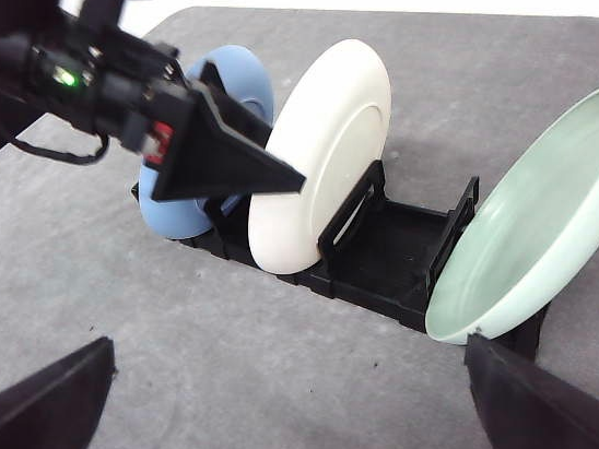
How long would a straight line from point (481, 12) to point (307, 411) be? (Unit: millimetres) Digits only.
604
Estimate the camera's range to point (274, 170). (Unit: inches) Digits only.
12.3
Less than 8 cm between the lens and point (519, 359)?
no
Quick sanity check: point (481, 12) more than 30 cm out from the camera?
yes
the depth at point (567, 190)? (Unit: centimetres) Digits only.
35.3
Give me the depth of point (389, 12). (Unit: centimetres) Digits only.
78.6
